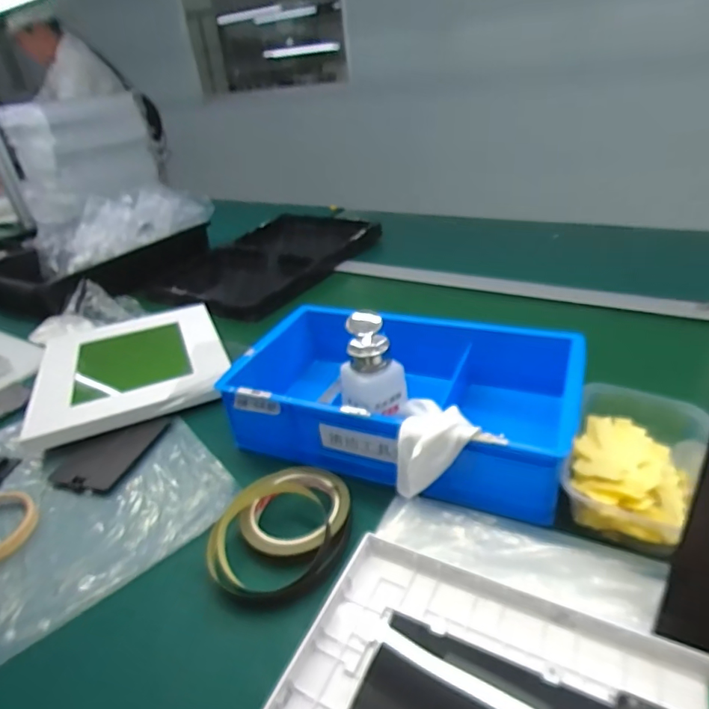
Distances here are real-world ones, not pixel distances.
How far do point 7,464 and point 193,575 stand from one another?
0.302m

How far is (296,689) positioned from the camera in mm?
319

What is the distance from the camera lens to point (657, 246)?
92.5 cm

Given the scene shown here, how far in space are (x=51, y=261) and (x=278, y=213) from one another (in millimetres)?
519

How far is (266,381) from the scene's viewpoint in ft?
1.936

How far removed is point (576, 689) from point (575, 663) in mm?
16

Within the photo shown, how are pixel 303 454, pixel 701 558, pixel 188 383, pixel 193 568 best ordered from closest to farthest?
pixel 701 558, pixel 193 568, pixel 303 454, pixel 188 383

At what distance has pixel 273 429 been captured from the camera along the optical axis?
0.503 meters

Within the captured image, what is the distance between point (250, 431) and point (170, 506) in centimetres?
10.5

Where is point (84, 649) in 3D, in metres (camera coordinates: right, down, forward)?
(-0.208, 0.227, 0.376)

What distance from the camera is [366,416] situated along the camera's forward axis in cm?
44.6

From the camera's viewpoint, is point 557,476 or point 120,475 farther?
point 120,475

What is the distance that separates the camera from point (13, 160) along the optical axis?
4.723 ft

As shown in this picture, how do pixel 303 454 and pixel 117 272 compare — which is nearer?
pixel 303 454

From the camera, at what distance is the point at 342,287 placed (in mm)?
999

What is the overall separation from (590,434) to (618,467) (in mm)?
44

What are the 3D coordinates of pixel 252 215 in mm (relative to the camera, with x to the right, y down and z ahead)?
(-252, -345, 1209)

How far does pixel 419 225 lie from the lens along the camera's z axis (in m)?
1.100

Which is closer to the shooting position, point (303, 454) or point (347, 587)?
point (347, 587)

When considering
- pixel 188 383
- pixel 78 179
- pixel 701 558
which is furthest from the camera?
pixel 78 179

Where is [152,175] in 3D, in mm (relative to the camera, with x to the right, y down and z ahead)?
(-633, -562, 1536)

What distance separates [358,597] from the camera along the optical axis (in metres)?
0.372

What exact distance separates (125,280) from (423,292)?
1.952 feet
